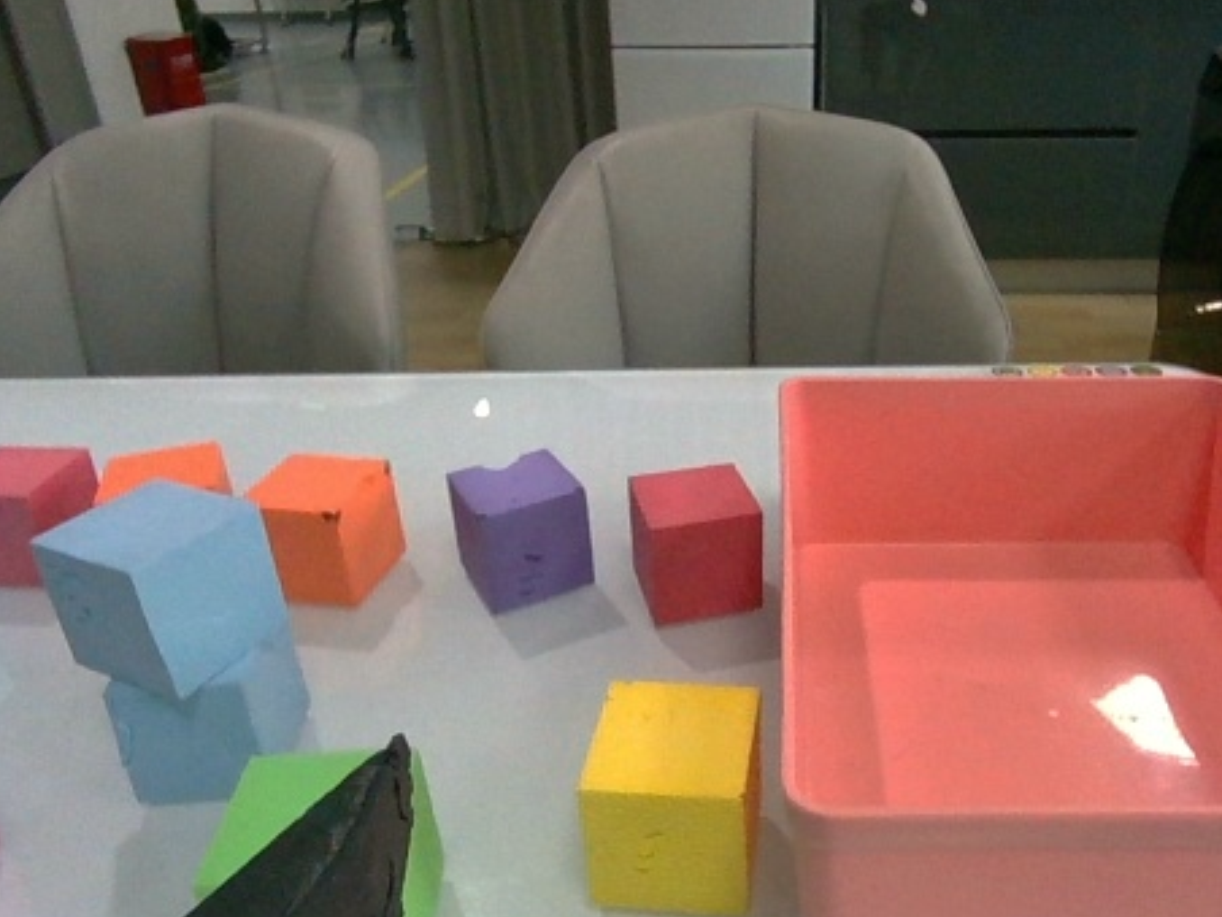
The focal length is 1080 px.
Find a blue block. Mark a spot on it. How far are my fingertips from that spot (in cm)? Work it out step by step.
Where the fingertips would meet: pixel (810, 763), depth ~ 10.0 cm
Blue block: pixel (163, 582), depth ~ 40.9 cm
Ahead = object depth - fingertip depth = 40.9 - 10.0 = 30.9 cm
Right of the fingertips ~ -22.3 cm
Down from the fingertips ~ 0.1 cm
Total distance = sqrt(ahead**2 + right**2 + down**2) = sqrt(30.9**2 + (-22.3)**2 + 0.1**2) = 38.1 cm
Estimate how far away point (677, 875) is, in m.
0.40
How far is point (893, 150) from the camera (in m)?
1.02
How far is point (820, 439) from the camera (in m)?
0.60
